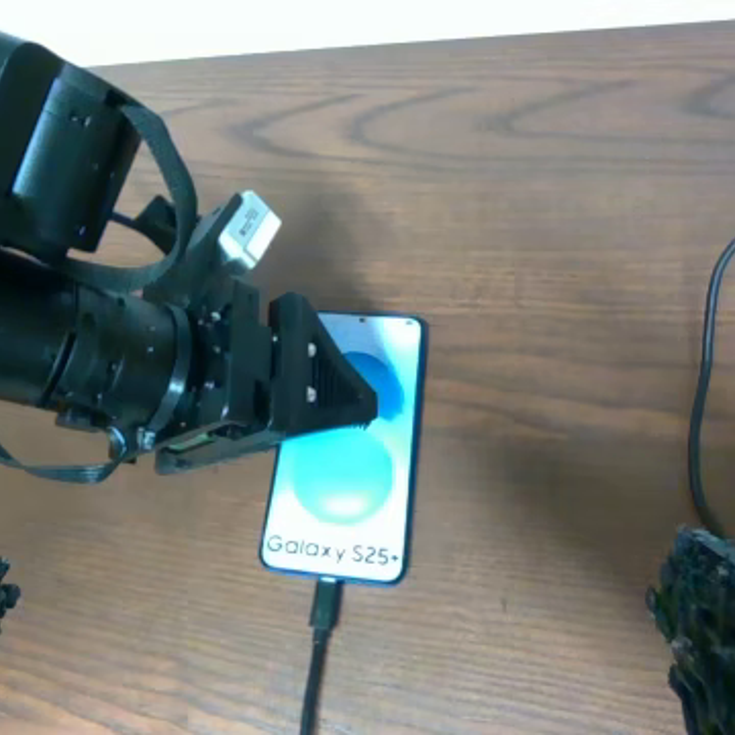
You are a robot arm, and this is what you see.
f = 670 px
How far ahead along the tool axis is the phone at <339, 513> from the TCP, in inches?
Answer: 8.4 inches in the pointing direction.
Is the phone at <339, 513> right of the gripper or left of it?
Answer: Right, I think.
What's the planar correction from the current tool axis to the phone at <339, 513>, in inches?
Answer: It's 0.5 inches to the right and 5.7 inches down in the gripper's frame.
